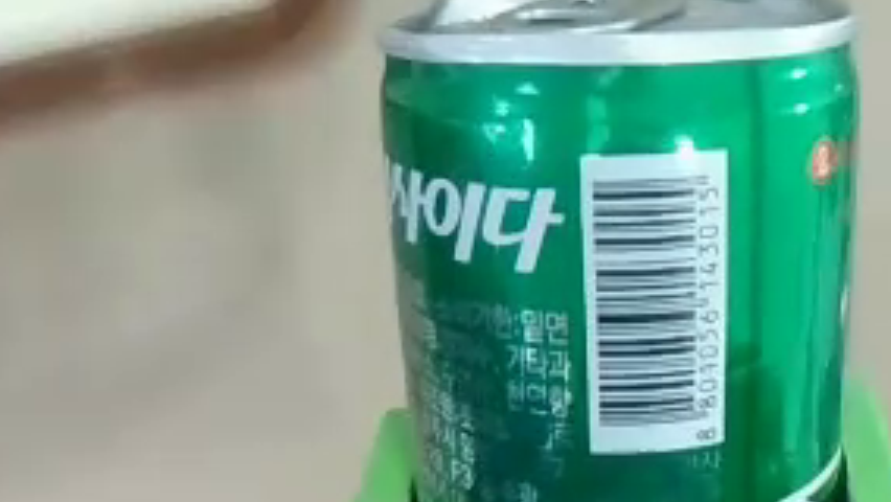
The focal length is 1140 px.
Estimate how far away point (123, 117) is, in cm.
38.3
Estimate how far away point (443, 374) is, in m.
0.113
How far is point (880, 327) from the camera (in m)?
0.565
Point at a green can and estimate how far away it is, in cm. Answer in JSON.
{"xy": [619, 149], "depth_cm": 10.0}
